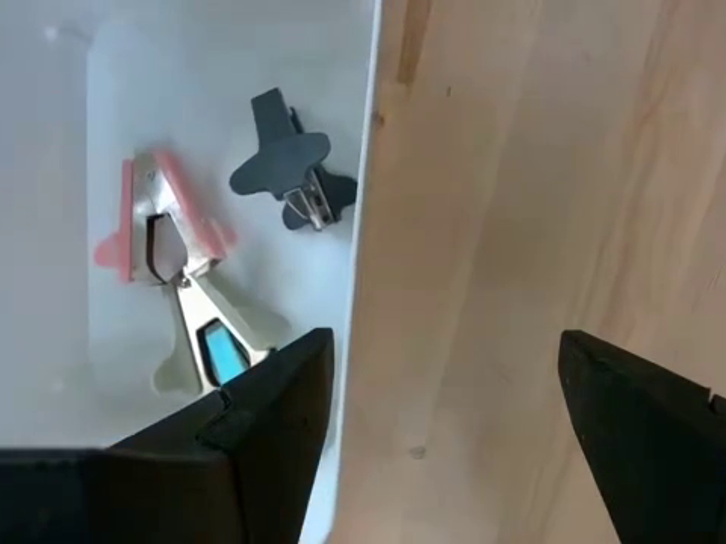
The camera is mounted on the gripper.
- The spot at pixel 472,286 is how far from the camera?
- Somewhere near 21.4 cm.
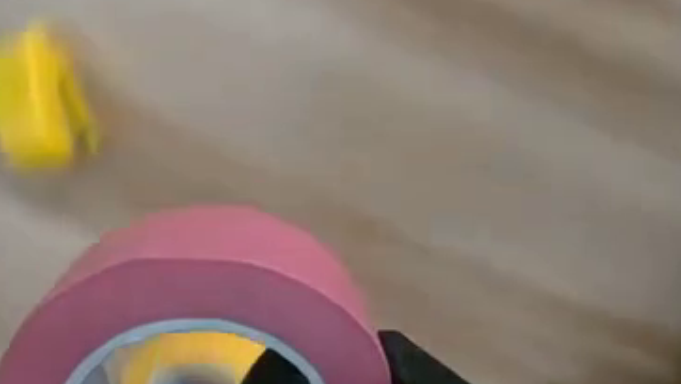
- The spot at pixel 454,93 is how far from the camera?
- Somewhere near 17.0 cm.
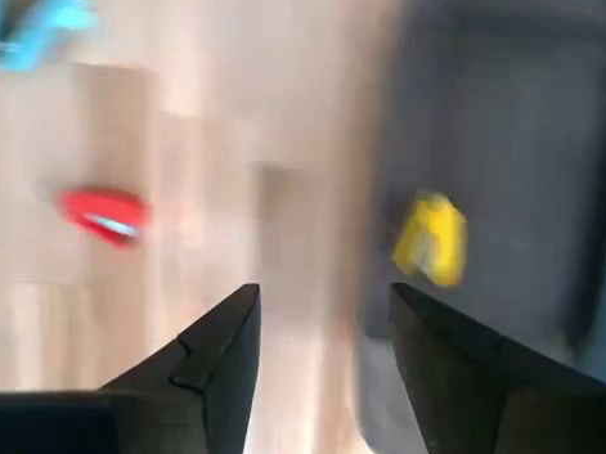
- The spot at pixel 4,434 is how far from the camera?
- Somewhere near 3.5 cm.
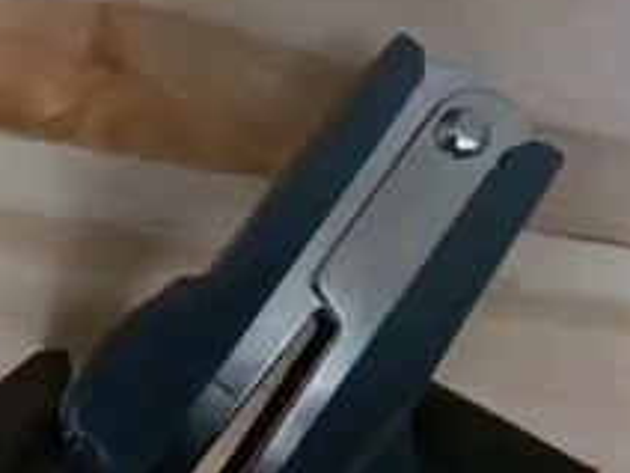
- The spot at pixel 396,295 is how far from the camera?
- Somewhere near 8.8 cm.
